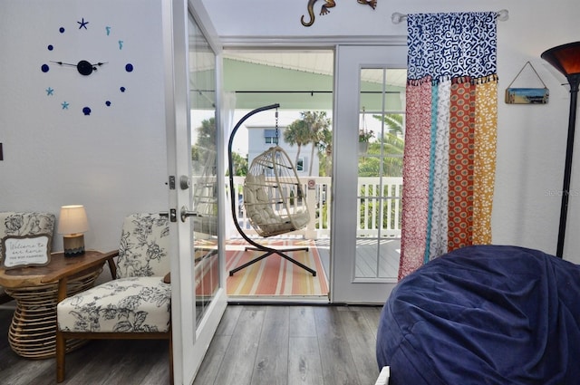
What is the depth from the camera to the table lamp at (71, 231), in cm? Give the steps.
Opposite edges: (73, 205), (73, 256)
Real span across the line of sight ~ 35.1 cm
Span in the image = 256 - 205 = 51 px
Focal length ~ 270 px
Distance = focal length * real span / span in the image = 270 * 35.1 / 51 = 185.8 cm
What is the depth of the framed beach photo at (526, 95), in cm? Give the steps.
Opposite edges: (505, 96), (548, 96)
Real span across the line of sight ~ 32.5 cm
Span in the image = 548 - 505 = 43 px
Distance = focal length * real span / span in the image = 270 * 32.5 / 43 = 204.1 cm
